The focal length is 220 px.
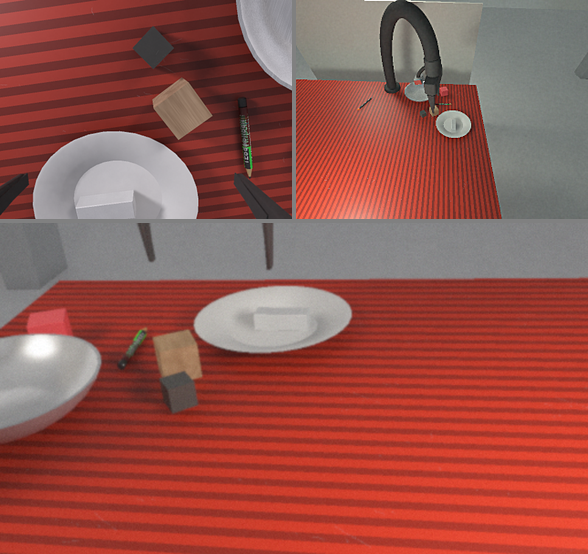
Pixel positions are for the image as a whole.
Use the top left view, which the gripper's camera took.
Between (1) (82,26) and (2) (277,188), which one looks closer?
(1) (82,26)

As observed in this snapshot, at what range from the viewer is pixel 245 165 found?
223 millimetres

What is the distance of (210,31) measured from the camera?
195mm

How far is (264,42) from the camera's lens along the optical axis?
183 mm

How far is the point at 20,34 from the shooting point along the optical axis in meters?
0.196

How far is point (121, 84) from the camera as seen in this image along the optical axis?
20.7cm

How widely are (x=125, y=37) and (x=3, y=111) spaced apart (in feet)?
0.438

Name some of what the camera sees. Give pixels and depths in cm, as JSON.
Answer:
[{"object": "block", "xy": [181, 108], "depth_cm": 17.7}, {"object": "plate", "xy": [116, 173], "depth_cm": 22.6}, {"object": "pen", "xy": [245, 134], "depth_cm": 21.2}]

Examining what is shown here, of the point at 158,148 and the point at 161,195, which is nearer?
the point at 158,148

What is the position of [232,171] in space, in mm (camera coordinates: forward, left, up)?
(230, -91, -65)

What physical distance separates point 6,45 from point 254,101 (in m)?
0.232

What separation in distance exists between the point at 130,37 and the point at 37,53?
3.28 inches

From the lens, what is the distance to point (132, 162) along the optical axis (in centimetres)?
22.2

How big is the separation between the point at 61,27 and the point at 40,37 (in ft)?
0.070

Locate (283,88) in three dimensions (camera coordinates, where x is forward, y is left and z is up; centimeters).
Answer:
(20.8, -13.1, 2.0)

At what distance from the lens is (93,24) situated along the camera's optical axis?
0.636 ft

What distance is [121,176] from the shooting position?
0.227 m
